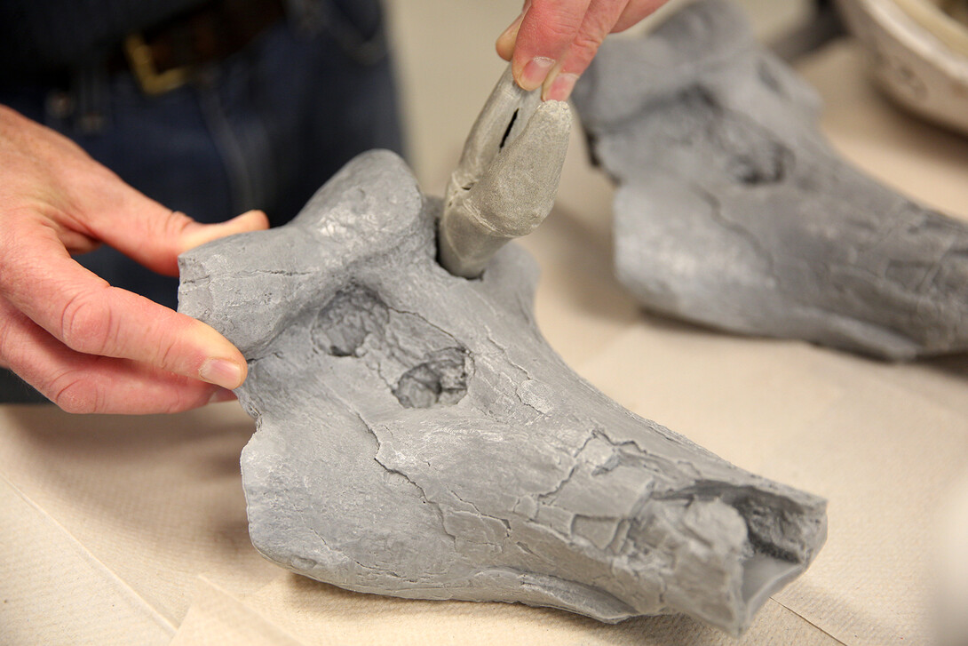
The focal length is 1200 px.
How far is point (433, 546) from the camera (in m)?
0.465
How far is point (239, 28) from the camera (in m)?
0.650
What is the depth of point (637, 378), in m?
0.602
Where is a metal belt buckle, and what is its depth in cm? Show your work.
Position in the image: (148, 67)
Edge pixels: (124, 43), (175, 88)
Span in pixels = sqrt((175 - 124)^2 + (88 - 43)^2) = 68 px
Real span: about 3.6 cm
Distance = focal length * real span / span in pixels = 1200 * 3.6 / 68 = 63.5 cm
